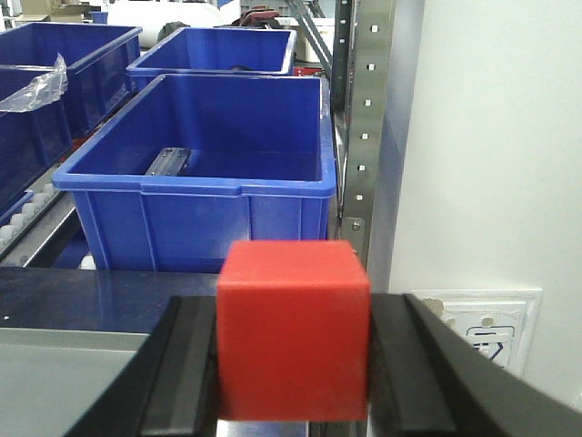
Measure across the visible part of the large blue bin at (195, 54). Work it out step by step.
True span ≈ 36.9 cm
Edge pixels: (134, 61), (294, 45)
Span in pixels = sqrt((294 - 134)^2 + (61 - 45)^2) = 161 px
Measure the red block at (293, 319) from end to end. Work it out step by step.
True span ≈ 4.4 cm
Edge pixels: (293, 241), (293, 420)
Span in pixels = 420 - 241 = 179 px
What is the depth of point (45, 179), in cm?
87.8
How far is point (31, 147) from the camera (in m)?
0.84
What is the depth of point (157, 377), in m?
0.08
